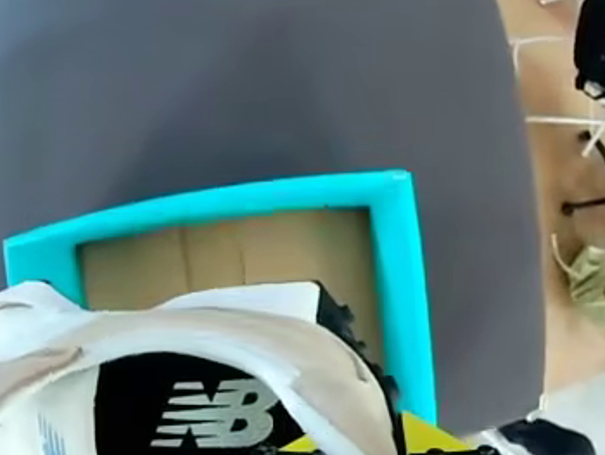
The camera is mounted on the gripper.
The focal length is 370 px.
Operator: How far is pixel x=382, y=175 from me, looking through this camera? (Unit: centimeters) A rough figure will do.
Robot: 27 centimeters
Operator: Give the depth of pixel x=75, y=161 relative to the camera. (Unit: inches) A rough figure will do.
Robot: 16 inches
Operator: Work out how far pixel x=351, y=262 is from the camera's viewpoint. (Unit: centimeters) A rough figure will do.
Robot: 40 centimeters
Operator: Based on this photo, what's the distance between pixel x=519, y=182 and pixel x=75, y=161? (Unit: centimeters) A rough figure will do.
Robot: 58 centimeters
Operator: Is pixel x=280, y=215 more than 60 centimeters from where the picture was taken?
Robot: no
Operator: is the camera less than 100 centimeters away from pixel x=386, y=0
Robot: yes
